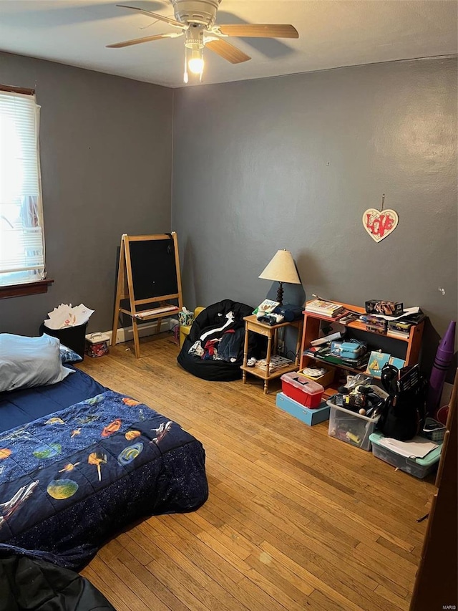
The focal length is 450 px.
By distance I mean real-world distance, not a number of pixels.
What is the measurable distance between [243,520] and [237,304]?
7.16 feet

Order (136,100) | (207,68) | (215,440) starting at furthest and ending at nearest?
(136,100), (207,68), (215,440)

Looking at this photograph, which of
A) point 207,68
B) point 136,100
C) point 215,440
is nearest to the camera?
point 215,440

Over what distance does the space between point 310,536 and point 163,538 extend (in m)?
0.70

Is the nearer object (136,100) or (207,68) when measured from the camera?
(207,68)

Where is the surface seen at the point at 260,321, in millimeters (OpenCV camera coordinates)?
(245, 124, 3559)

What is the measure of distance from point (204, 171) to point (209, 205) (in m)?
0.33

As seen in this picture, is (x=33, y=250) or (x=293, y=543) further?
(x=33, y=250)

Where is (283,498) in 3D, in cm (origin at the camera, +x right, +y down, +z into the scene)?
(29, 104, 244)

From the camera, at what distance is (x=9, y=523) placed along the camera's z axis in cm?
176

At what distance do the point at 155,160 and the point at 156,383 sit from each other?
2.24 meters

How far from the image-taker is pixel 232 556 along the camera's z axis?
2051 mm

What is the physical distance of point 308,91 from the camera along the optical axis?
11.4 feet

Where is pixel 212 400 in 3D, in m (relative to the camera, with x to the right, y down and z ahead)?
(-0.12, 0.72, 3.47)

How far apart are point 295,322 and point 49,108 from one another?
8.69ft

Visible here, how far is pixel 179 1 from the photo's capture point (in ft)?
6.32

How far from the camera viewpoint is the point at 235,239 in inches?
166

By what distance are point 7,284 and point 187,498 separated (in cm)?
243

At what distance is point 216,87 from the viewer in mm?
4113

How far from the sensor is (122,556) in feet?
6.65

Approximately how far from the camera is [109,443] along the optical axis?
2230 mm

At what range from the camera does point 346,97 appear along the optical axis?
327 centimetres

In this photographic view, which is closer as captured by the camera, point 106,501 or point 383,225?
point 106,501
